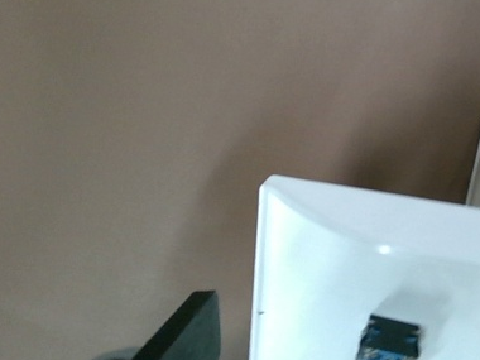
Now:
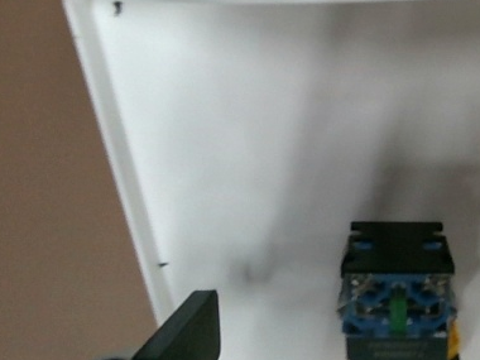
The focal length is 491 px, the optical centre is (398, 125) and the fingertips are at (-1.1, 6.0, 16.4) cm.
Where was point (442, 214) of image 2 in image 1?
[422, 320]
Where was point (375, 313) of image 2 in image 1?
out of view
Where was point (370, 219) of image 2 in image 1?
[381, 315]
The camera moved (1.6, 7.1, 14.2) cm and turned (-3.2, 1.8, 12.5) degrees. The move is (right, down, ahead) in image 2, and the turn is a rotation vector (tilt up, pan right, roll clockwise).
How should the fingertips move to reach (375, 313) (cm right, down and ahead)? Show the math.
Same point in image 1: out of view, so can't triangulate
Depth by eye ≈ 14.9 cm
Right of the camera = (x - centre x) · depth / focal length = (375 - 398) · 14.9 / 491 = -0.7 cm
Down from the camera = (y - centre y) · depth / focal length = (313 - 125) · 14.9 / 491 = 5.7 cm
Offset = (right, down, depth) - fingertips = (-0.7, 5.7, 14.9) - (-1.1, 6.0, 16.4) = (0.4, -0.3, -1.5) cm
Would the fingertips close on that exact spot? yes
